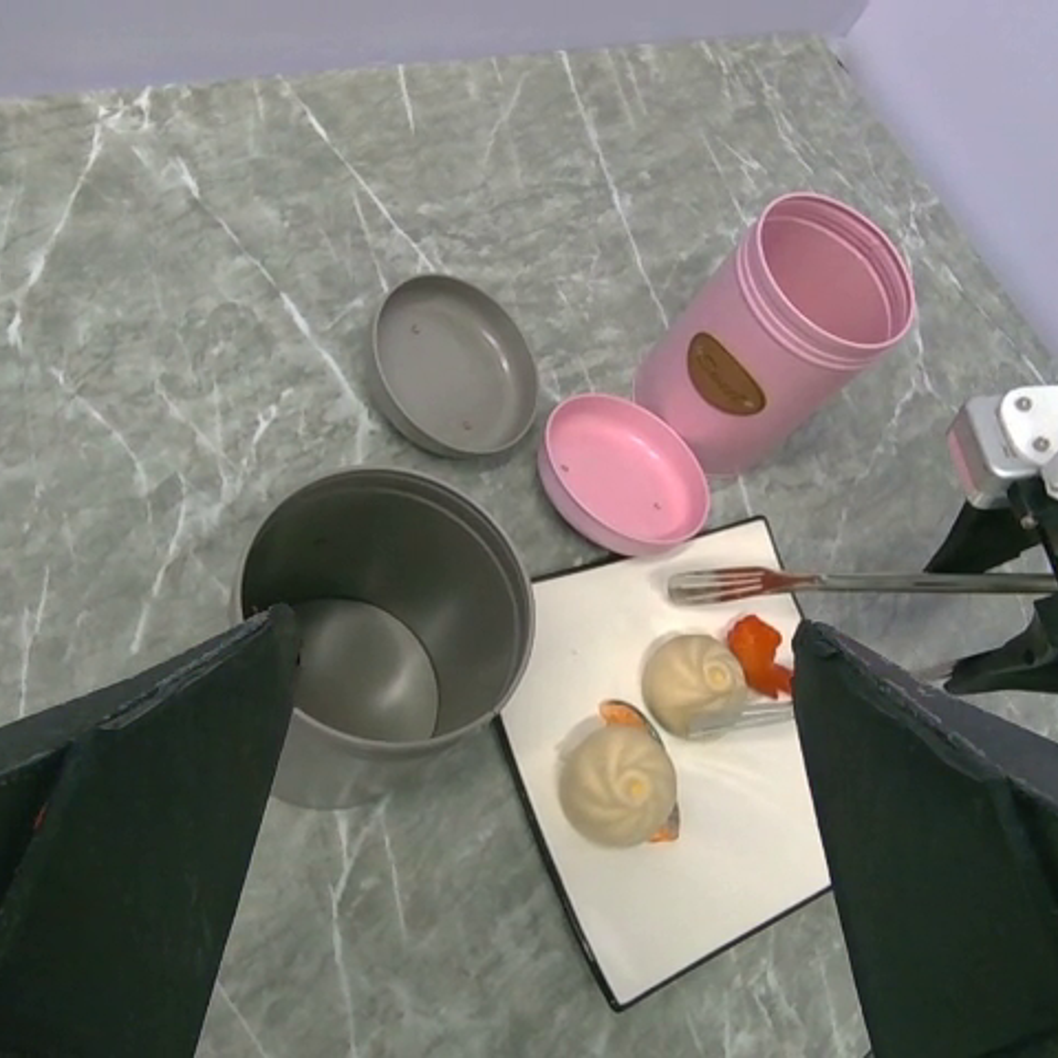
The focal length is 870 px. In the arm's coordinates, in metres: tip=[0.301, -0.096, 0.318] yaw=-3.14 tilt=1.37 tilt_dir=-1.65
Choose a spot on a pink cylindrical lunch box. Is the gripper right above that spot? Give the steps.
Pink cylindrical lunch box: at (812, 329)
Going straight down, the gripper lands at: (328, 848)
Gap right in the image ≈ 0.191 m
Gap up in the image ≈ 0.249 m
Image right, in the arm's axes = (cos(yaw), sin(yaw)) = (cos(-3.14), sin(-3.14)) = (-1.000, -0.002)
Image up, in the arm's axes = (-sin(yaw), cos(yaw)) = (0.002, -1.000)
Move = gap right × image right + gap up × image up = 0.191 × (-1.000, -0.002) + 0.249 × (0.002, -1.000) = (-0.191, -0.249) m
Goal = tip + move = (0.301, -0.096) + (-0.191, -0.249) = (0.110, -0.345) m
Length of the move = √((-0.191)² + (-0.249)²) = 0.314 m
Lined up (within 0.02 m)? 0.314 ≥ 0.02, so no
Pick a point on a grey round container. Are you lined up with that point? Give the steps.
Grey round container: at (406, 585)
Going straight down, the gripper lands at: (328, 848)
Gap right in the image ≈ 0.013 m
Gap up in the image ≈ 0.112 m
Image right, in the arm's axes = (cos(yaw), sin(yaw)) = (cos(-3.14), sin(-3.14)) = (-1.000, -0.002)
Image up, in the arm's axes = (-sin(yaw), cos(yaw)) = (0.002, -1.000)
Move = gap right × image right + gap up × image up = 0.013 × (-1.000, -0.002) + 0.112 × (0.002, -1.000) = (-0.013, -0.112) m
Goal = tip + move = (0.301, -0.096) + (-0.013, -0.112) = (0.288, -0.208) m
Length of the move = √((-0.013)² + (-0.112)²) = 0.113 m
Lined up (within 0.02 m)? 0.113 ≥ 0.02, so no
